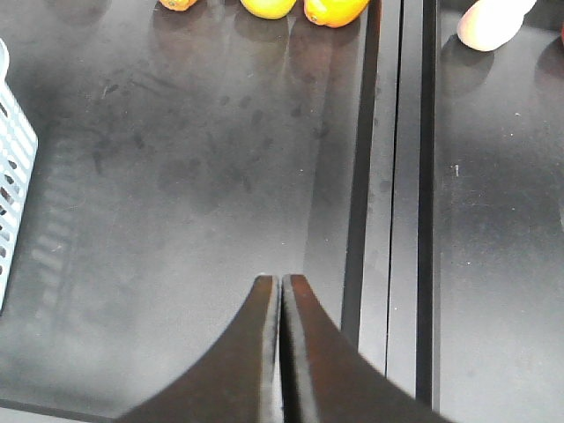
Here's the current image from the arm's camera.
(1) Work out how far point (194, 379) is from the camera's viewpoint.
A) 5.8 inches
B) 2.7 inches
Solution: B
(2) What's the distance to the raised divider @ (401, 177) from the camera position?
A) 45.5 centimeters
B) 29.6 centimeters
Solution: A
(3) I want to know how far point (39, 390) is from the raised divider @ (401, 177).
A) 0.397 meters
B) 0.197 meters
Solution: A
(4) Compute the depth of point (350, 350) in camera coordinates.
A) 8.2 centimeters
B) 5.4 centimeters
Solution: A
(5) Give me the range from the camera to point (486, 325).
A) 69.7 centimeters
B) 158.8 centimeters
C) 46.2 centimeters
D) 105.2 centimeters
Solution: C
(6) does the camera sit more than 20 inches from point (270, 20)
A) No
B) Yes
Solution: B
